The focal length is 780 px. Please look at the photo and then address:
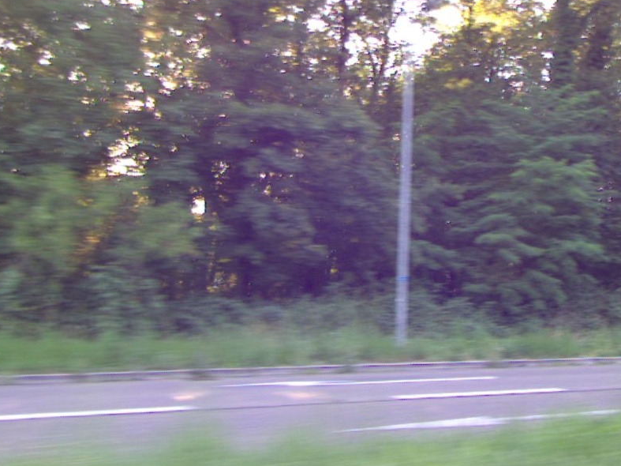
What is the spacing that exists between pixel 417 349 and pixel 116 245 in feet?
24.0

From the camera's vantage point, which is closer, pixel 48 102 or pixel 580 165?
pixel 48 102

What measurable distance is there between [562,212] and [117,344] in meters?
15.1

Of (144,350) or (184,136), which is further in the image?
(184,136)

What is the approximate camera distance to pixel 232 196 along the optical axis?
24.3m

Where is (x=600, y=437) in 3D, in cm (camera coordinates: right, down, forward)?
(216, 146, 564)

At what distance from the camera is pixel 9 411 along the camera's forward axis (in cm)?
862

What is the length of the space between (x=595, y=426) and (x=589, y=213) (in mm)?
20367

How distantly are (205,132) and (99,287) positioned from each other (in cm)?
514

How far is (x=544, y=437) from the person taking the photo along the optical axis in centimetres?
525

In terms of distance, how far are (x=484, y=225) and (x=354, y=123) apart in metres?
6.88

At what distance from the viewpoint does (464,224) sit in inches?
959

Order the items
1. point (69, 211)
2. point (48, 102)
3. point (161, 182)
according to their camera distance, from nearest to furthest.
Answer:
point (69, 211)
point (161, 182)
point (48, 102)

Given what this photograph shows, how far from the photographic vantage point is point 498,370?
13.9 m

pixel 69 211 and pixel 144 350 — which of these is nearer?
pixel 144 350

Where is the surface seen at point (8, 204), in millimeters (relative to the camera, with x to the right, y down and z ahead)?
(-6982, -596, 18291)

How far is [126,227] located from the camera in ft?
60.4

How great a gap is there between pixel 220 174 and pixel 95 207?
5.26 m

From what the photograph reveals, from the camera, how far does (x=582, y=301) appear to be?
2558 centimetres

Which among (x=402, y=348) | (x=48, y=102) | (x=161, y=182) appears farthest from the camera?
(x=48, y=102)

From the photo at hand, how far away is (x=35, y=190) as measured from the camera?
18143mm

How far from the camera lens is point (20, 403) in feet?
30.3

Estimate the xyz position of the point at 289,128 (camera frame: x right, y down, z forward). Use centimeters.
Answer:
(-51, -248, 1949)
